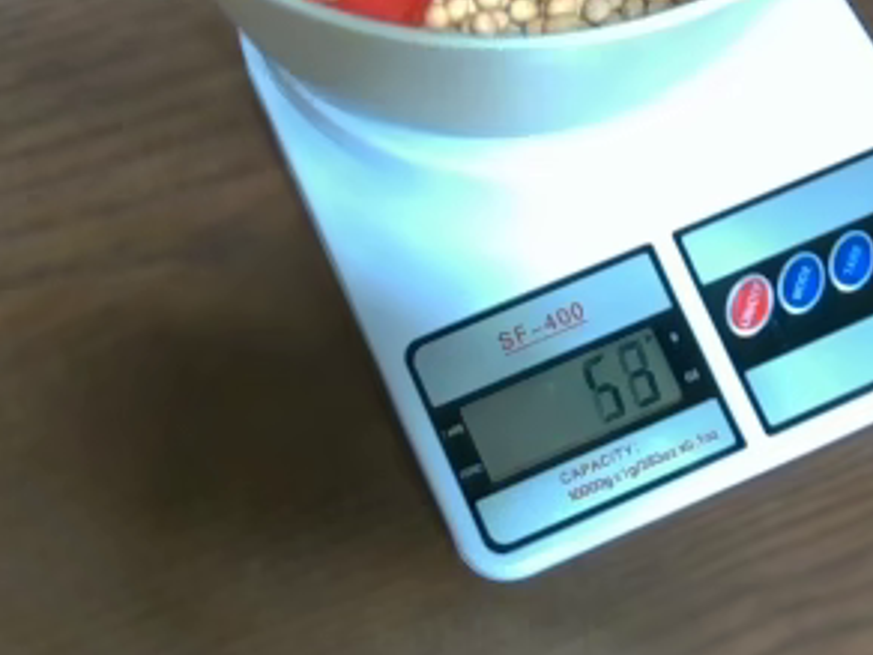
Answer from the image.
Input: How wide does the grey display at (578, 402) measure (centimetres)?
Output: I'd estimate 2.0 centimetres.
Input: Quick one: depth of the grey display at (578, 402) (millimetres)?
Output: Looks like 234 millimetres.
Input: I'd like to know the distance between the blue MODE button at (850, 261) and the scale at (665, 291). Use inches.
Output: I get 1.9 inches.
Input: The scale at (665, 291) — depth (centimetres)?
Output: Its depth is about 23.8 centimetres.
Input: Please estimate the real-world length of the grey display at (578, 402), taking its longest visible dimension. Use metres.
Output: About 0.051 metres, I think.
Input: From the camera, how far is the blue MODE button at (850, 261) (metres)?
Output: It's about 0.239 metres away.
